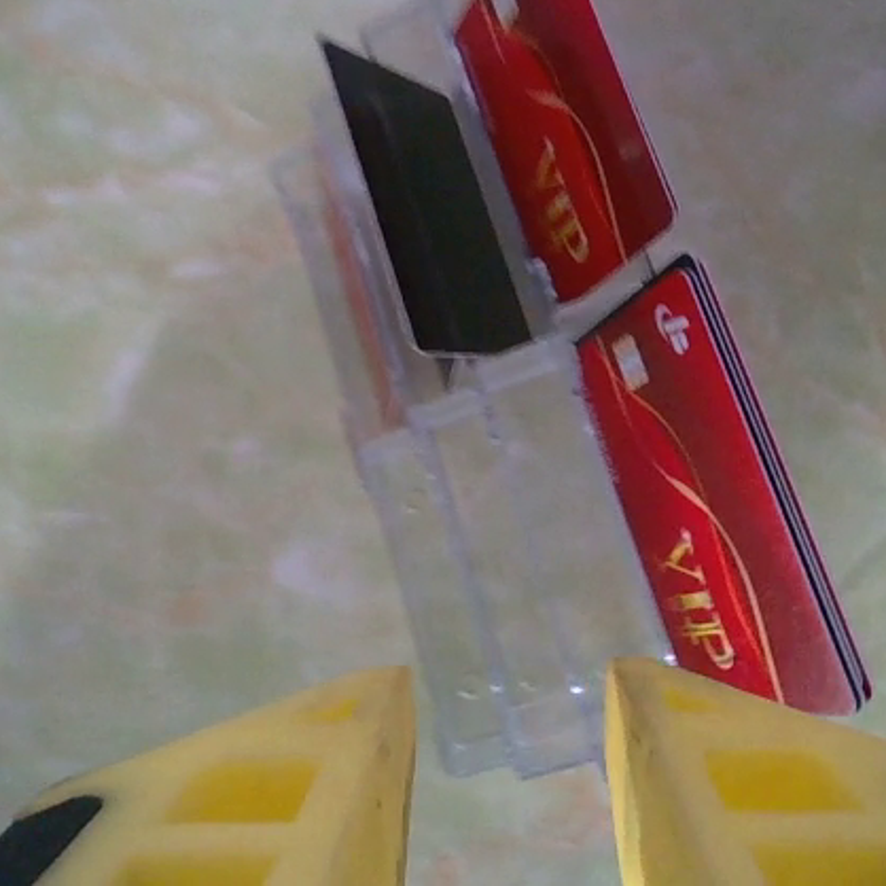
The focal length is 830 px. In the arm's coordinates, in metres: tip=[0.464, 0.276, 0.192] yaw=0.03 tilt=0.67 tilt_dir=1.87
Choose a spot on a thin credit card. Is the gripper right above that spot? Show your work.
Thin credit card: pixel (753, 619)
Spot straight below the gripper: (622, 604)
Offset right in the picture ≈ 0.032 m
Offset up in the picture ≈ 0.003 m
Picture right, in the arm's axes = (cos(yaw), sin(yaw)) = (cos(0.03), sin(0.03)) = (1.000, 0.030)
Picture up, in the arm's axes = (-sin(yaw), cos(yaw)) = (-0.030, 1.000)
Move = offset right × picture right + offset up × picture up = 0.032 × (1.000, 0.030) + 0.003 × (-0.030, 1.000) = (0.032, 0.004) m
New position = tip + move = (0.464, 0.276) + (0.032, 0.004) = (0.496, 0.280) m
Distance to move = √(0.032² + 0.004²) = 0.032 m
Lined up (within 0.02 m)? 0.032 ≥ 0.02, so no
